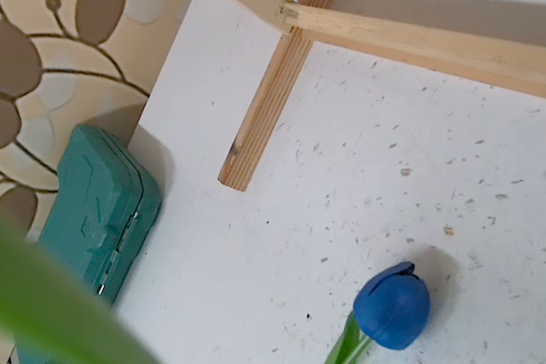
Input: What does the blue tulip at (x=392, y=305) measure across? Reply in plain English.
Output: 1.5 in
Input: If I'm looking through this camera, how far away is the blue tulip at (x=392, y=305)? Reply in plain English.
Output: Around 10.4 in.
